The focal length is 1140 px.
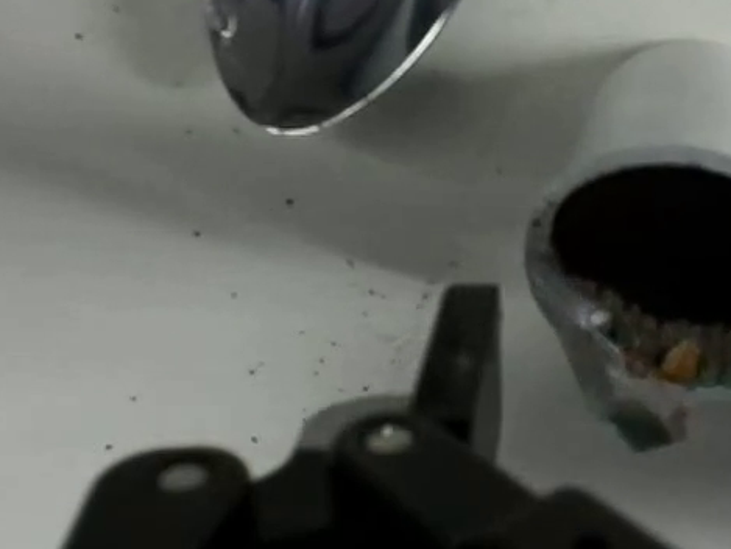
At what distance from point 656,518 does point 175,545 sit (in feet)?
0.62

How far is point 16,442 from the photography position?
0.943ft

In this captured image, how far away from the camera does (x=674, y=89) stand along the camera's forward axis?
6.90 inches

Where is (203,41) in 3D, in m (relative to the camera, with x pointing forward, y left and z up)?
(0.209, 0.028, 0.041)

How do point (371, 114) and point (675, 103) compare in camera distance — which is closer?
point (675, 103)

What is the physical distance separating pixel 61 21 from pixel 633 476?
0.508ft

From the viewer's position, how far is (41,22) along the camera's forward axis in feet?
0.70

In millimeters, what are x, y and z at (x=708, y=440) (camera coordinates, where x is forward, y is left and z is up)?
(251, -77, -38)

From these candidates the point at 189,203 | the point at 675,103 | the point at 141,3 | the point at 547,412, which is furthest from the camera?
the point at 547,412

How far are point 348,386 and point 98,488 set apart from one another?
0.14 meters

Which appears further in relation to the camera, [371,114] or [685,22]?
[371,114]

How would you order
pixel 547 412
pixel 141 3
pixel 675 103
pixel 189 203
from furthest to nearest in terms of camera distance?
1. pixel 547 412
2. pixel 189 203
3. pixel 141 3
4. pixel 675 103

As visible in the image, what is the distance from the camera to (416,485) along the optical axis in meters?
0.11

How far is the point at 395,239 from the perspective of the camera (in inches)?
9.03

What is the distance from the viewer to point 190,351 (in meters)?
0.26

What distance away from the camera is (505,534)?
9.3 cm

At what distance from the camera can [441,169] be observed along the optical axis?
0.22 m

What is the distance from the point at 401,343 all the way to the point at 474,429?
0.391ft

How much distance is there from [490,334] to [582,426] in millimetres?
122

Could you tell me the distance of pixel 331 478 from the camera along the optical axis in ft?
0.38

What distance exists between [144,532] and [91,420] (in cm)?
17.8

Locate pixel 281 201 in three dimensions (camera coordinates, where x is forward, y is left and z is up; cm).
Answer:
(22.9, 1.6, 1.4)

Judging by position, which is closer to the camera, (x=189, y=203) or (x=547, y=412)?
(x=189, y=203)
